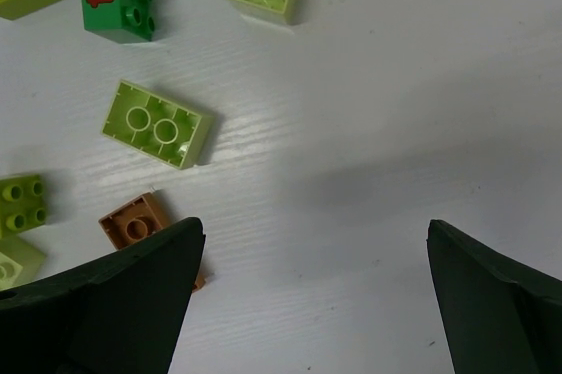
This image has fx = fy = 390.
Input: To find the yellow-green brick at (x=156, y=123) in a copy of this photo rotated 180 degrees, should you look on the left or right?
Options: left | right
Output: right
Input: From which side should air be blown at the orange-brown brick at (x=135, y=224) to move it away from the photo's middle, right or left?
Options: right | left
Output: right
Input: Does the dark green brick at (x=118, y=1) appear somewhere other than right of the photo's centre?
Options: no | yes
Output: yes
Input: Gripper's leading side when heading for the yellow-green brick at (x=156, y=123), camera view: right or left?
Options: right | left
Output: left
